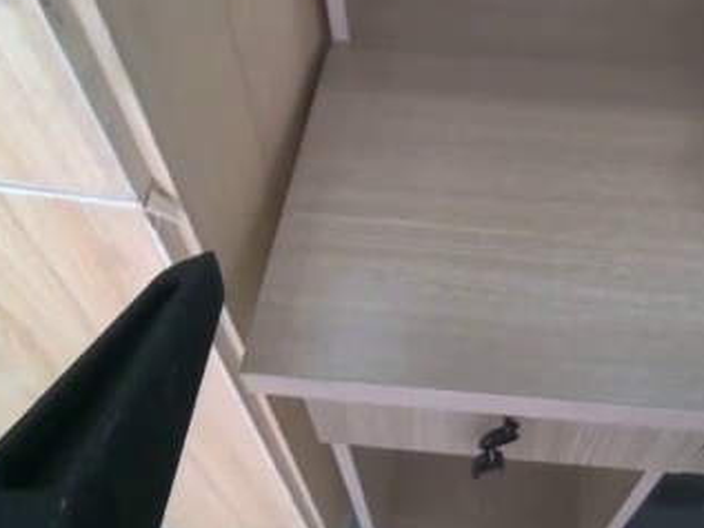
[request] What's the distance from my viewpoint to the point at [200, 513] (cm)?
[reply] ~90.3 centimeters
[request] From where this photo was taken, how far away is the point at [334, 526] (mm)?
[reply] ~949 millimeters
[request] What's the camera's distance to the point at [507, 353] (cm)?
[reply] ~43.1 centimeters
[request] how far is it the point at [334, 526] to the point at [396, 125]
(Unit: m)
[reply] ~0.601 meters
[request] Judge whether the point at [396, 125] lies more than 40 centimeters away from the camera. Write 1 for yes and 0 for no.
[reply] 1
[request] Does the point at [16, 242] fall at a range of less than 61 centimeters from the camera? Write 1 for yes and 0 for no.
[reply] 1
